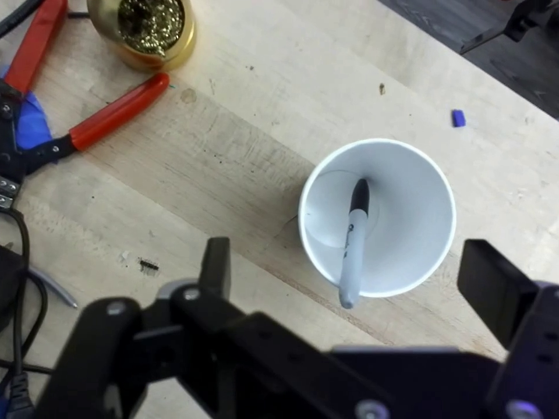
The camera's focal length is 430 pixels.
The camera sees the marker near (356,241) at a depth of 25.5 centimetres.
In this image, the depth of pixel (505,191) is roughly 35.4 centimetres.
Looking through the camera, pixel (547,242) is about 35.9 centimetres away.
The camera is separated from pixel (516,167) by 35.4 centimetres.
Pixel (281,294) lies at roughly 34.7 centimetres from the camera.
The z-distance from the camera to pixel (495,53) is 130.8 centimetres.
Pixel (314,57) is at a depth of 33.9 centimetres.
